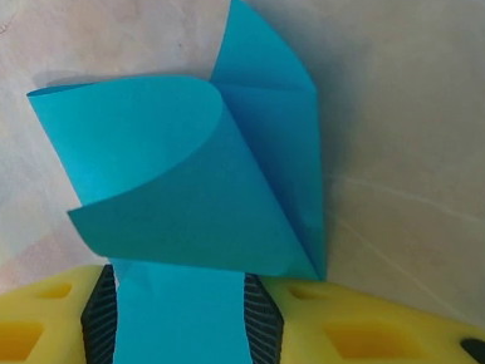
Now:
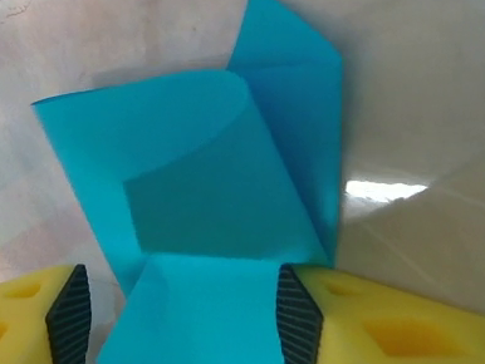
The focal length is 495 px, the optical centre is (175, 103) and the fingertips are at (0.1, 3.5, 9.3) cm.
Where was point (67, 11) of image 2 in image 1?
[47, 30]
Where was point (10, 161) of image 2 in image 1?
[3, 180]
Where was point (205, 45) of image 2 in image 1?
[190, 61]
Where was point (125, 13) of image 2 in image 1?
[106, 29]
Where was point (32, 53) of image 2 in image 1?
[16, 73]
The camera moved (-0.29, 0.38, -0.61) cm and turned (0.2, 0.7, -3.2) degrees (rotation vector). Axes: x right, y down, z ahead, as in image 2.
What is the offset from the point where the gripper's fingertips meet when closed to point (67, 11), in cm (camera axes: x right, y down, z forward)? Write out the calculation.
Match in image 1: (47, 30)
Lens distortion: small
With the camera's turn undone = (47, 30) rotated by (-0.2, -0.7, 3.2) degrees = (45, 24)
Parallax in x = 45 - 67 = -22 px
Pixels from centre = 45 - 175 = -130 px
Depth = (focal length × move right - pixels from centre × move ahead) / parallax = (495 × (-0.29) - (-130) × (-0.61)) / (-22) = (-143.55 - 79.3) / (-22) = -222.85 / (-22) = 10.1 cm
Right of the camera = (x - centre x) × depth / focal length = (67 - 175) × 10.1 / 495 = -2.2 cm
Down from the camera = (y - centre y) × depth / focal length = (11 - 103) × 10.1 / 495 = -1.9 cm
Offset = (right, down, depth) - fingertips = (-2.2, -1.9, 10.1) - (0.1, 3.5, 9.3) = (-2.3, -5.4, 0.8) cm
Is that point where the fingertips would close? no
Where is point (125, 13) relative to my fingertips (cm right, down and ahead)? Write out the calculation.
Match in image 1: (106, 29)
Lens distortion: small
With the camera's turn undone = (106, 29) rotated by (-0.2, -0.7, 3.2) degrees = (104, 27)
Parallax in x = 104 - 125 = -21 px
Pixels from centre = 104 - 175 = -71 px
Depth = (focal length × move right - pixels from centre × move ahead) / parallax = (495 × (-0.29) - (-71) × (-0.61)) / (-21) = (-143.55 - 43.31) / (-21) = -186.86 / (-21) = 8.9 cm
Right of the camera = (x - centre x) × depth / focal length = (125 - 175) × 8.9 / 495 = -0.9 cm
Down from the camera = (y - centre y) × depth / focal length = (13 - 103) × 8.9 / 495 = -1.6 cm
Offset = (right, down, depth) - fingertips = (-0.9, -1.6, 8.9) - (0.1, 3.5, 9.3) = (-1.0, -5.1, -0.4) cm
Is that point where the fingertips would close? no
